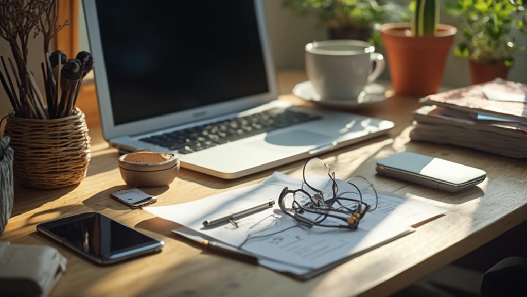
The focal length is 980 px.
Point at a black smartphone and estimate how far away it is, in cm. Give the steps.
Pixel: (100, 237)
Edges: (37, 226), (159, 250)
Size in the image = √((159 − 37)² + (250 − 226)²) = 124 px
Physical size ≈ 13.1 cm
Depth = focal length × physical size / size in the image = 980 × 13.1 / 124 = 103.5 cm
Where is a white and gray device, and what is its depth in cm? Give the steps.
Pixel: (430, 171)
Edges: (377, 162), (484, 179)
Size in the image = √((484 − 377)² + (179 − 162)²) = 108 px
Physical size ≈ 13.3 cm
Depth = focal length × physical size / size in the image = 980 × 13.3 / 108 = 120.7 cm
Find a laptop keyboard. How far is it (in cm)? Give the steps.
Pixel: (228, 130)
Edges: (139, 139), (318, 115)
Size in the image = √((318 − 139)² + (139 − 115)²) = 181 px
Physical size ≈ 25.6 cm
Depth = focal length × physical size / size in the image = 980 × 25.6 / 181 = 138.6 cm
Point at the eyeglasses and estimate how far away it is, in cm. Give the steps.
Pixel: (327, 198)
Edges: (280, 195), (377, 202)
Size in the image = √((377 − 280)² + (202 − 195)²) = 97 px
Physical size ≈ 11.2 cm
Depth = focal length × physical size / size in the image = 980 × 11.2 / 97 = 113.2 cm
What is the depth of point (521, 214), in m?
1.12
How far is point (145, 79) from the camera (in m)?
1.38
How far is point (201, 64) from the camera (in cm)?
146.0
